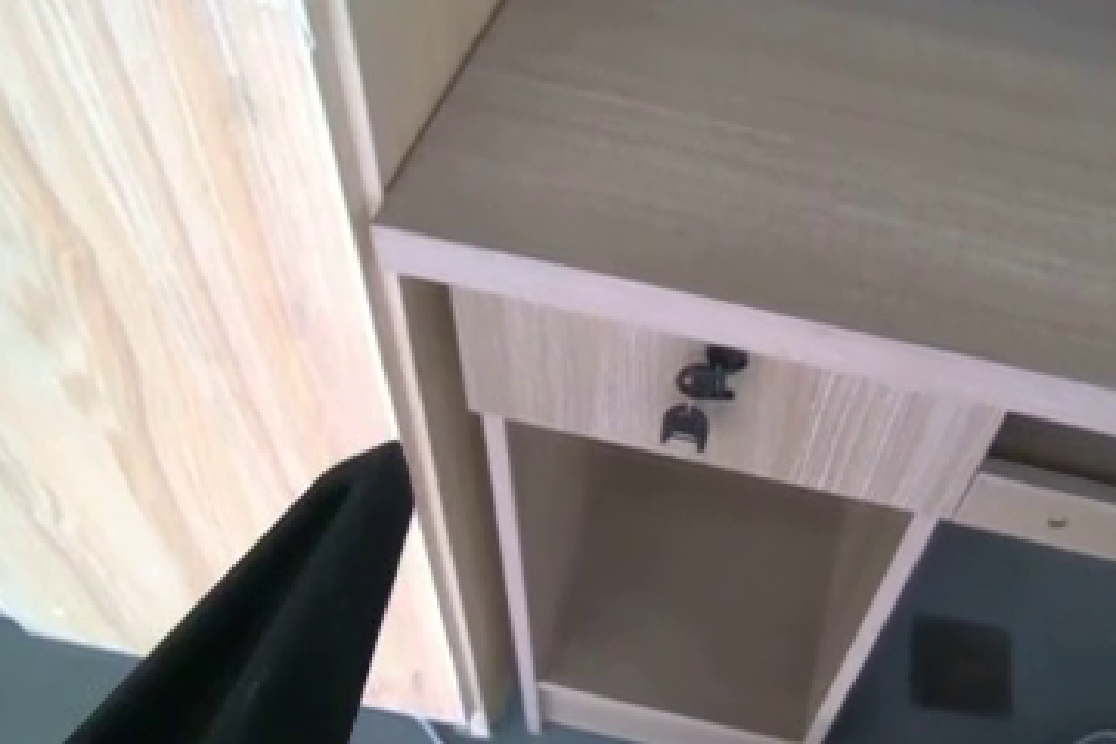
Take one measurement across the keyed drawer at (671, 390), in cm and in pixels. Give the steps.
Physical span ≈ 29.1 cm
Opposite edges: (461, 343), (978, 460)
Span in pixels = √((978 − 461)² + (460 − 343)²) = 530 px
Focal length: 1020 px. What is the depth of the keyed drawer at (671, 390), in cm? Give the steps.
Depth = focal length × physical span / span in pixels = 1020 × 29.1 / 530 = 56.0 cm
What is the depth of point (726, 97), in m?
0.555
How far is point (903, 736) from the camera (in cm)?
115.4
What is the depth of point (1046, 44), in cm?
61.4
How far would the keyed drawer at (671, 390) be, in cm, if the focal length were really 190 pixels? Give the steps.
Depth = focal length × physical span / span in pixels = 190 × 29.1 / 530 = 10.4 cm
